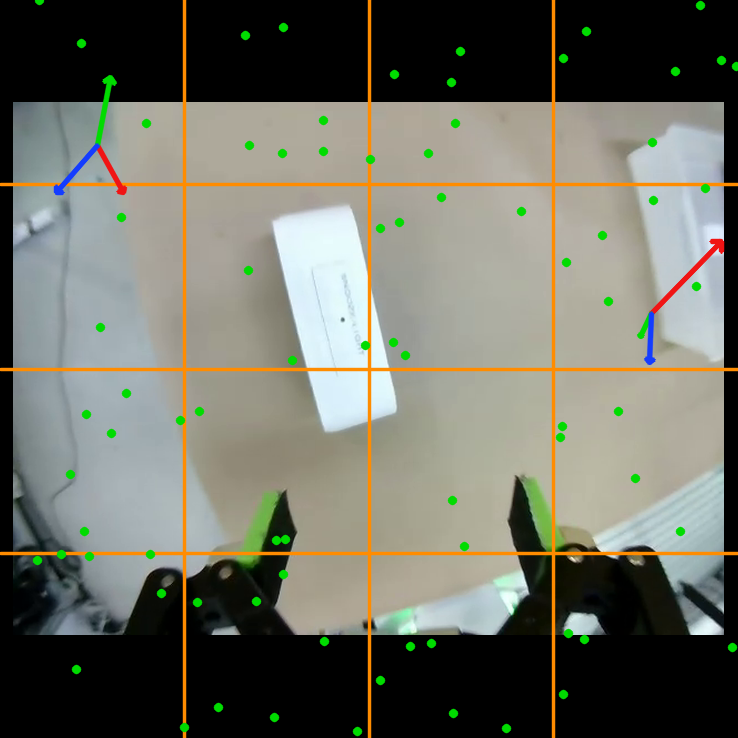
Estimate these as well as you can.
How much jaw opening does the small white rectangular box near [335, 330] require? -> 47 mm
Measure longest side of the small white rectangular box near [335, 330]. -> 132 mm
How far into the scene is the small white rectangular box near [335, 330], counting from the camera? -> 229 mm
